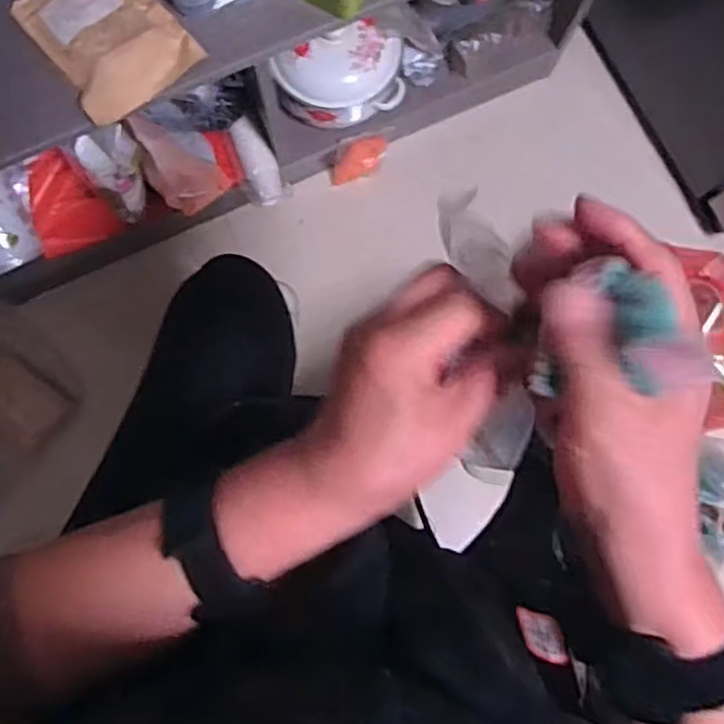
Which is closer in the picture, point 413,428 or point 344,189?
point 413,428

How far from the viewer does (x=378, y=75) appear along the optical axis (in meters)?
0.943

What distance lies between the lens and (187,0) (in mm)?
687

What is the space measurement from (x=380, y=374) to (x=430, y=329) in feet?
0.093

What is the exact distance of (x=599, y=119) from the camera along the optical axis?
3.766 feet

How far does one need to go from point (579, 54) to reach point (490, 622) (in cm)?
101.9

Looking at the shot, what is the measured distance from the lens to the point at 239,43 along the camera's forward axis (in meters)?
0.746

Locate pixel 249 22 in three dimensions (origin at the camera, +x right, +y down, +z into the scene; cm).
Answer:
(-12.6, -37.9, 73.6)

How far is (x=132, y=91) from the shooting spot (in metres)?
0.688

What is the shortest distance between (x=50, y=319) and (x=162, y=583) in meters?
0.843

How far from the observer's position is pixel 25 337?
106.3 centimetres

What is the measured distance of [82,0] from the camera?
0.699 meters

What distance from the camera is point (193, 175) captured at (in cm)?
95.7

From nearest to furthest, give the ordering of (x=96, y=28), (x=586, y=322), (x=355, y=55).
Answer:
1. (x=586, y=322)
2. (x=96, y=28)
3. (x=355, y=55)

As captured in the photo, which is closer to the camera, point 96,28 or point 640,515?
point 640,515

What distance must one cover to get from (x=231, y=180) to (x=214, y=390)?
1.761 ft

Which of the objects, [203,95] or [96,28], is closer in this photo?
[96,28]

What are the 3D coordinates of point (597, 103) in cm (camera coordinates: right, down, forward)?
(38.6, -43.5, 114.3)

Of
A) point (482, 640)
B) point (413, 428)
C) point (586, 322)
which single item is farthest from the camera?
point (482, 640)

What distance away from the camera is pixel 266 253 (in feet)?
3.728

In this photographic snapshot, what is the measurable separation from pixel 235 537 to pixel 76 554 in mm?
77

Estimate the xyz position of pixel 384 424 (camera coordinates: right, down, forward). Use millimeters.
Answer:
(9, 23, 310)

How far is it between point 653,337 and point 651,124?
38.84 inches
